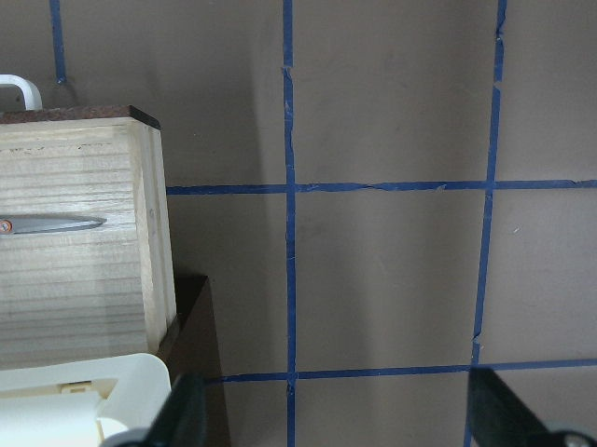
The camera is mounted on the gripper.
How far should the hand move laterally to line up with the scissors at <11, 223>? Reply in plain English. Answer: Taken left-right from the claw, the scissors at <11, 223> is located 26.4 cm left.
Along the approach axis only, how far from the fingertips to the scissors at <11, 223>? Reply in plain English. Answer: Depth-wise, along the approach, the scissors at <11, 223> lies in front of the fingers by 22.0 cm.
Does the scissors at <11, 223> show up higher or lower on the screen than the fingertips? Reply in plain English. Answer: In the photo, the scissors at <11, 223> appears higher than the fingertips.
